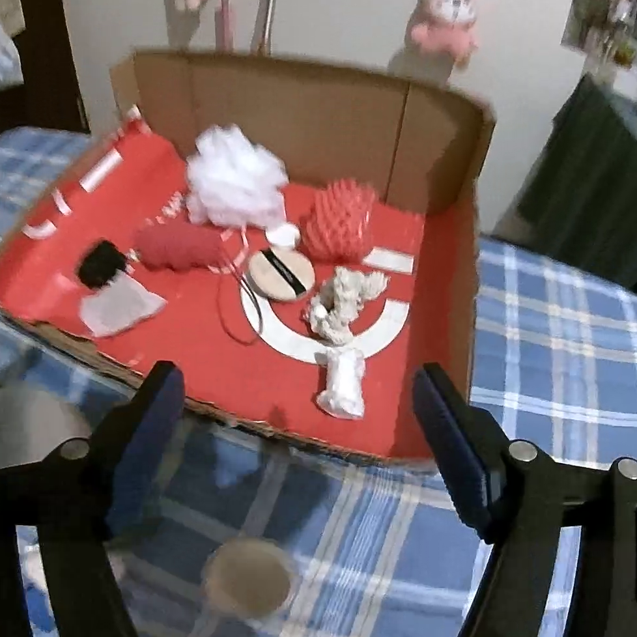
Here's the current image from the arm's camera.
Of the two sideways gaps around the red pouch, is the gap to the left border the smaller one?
yes

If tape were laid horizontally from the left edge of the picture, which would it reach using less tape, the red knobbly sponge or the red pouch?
the red pouch

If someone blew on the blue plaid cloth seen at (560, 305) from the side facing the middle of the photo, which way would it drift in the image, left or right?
right

